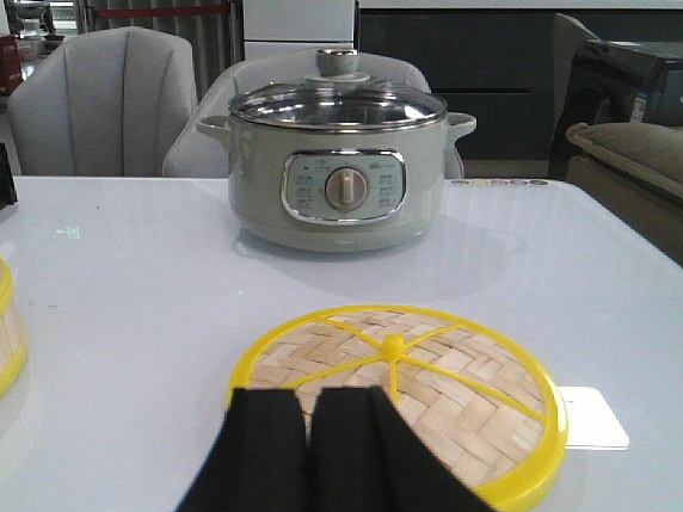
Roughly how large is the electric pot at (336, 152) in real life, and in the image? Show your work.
Physical size ~ 25.9 cm
Edge pixels: (230, 100), (434, 215)
Apparent size = sqrt((434 - 230)**2 + (215 - 100)**2) = 234 px
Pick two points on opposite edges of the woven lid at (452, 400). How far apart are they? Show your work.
Physical size ~ 21.1 cm
Edge pixels: (284, 325), (564, 451)
Apparent size = sqrt((564 - 284)**2 + (451 - 325)**2) = 307 px
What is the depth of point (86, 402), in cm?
40.6
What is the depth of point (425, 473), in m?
0.084
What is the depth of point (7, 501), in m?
0.328
